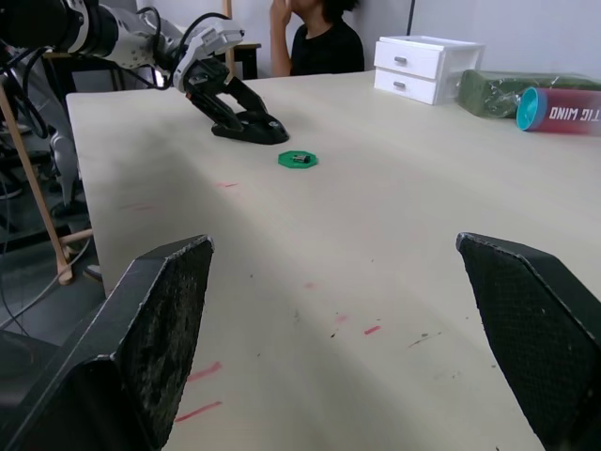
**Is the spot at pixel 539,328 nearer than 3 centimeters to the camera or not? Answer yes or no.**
No

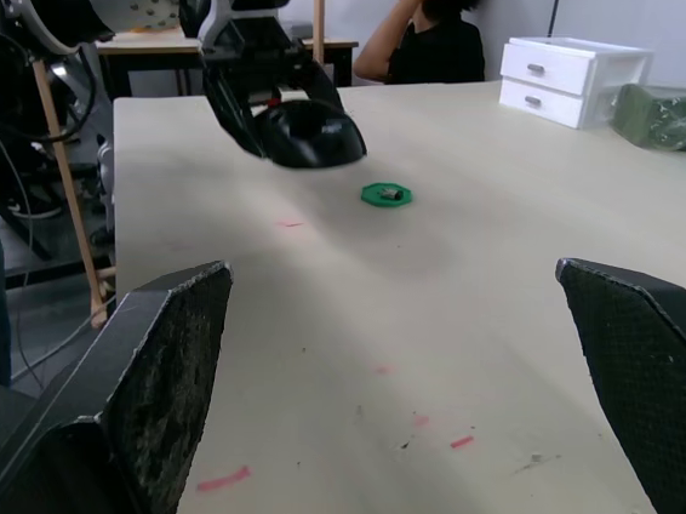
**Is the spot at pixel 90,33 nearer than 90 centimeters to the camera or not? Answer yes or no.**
Yes

